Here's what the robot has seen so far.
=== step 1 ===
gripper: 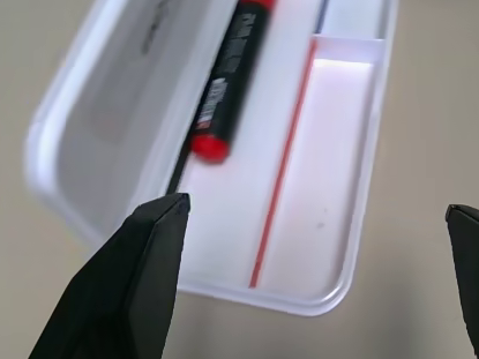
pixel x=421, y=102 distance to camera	21.7 centimeters
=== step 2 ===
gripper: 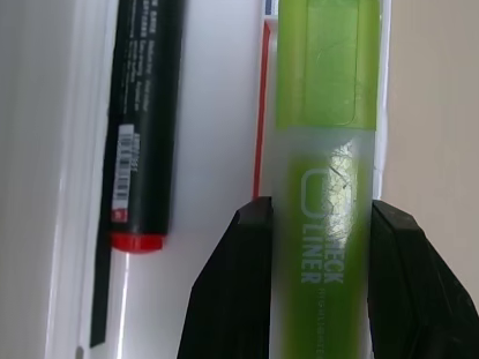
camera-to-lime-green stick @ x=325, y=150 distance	10.5 centimeters
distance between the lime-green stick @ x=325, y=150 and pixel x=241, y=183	4.9 centimeters
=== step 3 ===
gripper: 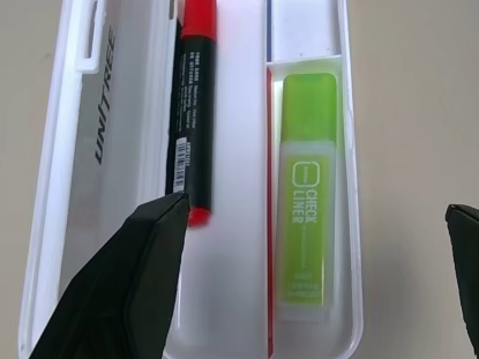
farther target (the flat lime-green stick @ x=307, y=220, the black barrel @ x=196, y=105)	the black barrel
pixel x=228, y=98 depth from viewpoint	23.2 centimeters
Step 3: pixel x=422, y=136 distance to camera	20.3 centimeters
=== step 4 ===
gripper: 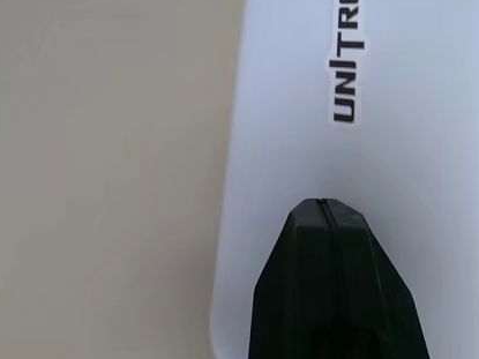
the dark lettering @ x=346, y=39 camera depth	14.8 centimeters
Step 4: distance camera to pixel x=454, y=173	13.1 centimeters
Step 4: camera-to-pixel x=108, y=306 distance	17.8 centimeters
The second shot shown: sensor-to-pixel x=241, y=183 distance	14.9 centimeters
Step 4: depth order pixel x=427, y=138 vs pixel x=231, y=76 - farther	pixel x=231, y=76
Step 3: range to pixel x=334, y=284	19.1 centimeters
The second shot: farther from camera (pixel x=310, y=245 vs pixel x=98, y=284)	pixel x=98, y=284
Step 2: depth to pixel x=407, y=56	14.6 centimeters
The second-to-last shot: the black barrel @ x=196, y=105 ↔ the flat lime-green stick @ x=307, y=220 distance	7.7 centimeters
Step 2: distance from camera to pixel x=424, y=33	14.6 centimeters
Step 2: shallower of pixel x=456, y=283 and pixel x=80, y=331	pixel x=456, y=283
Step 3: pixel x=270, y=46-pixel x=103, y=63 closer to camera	pixel x=103, y=63
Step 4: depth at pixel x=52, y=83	21.6 centimeters
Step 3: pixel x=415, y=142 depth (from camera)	20.3 centimeters
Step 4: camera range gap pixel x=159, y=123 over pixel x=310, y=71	4.1 centimeters
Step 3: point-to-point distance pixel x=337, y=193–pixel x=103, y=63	10.7 centimeters
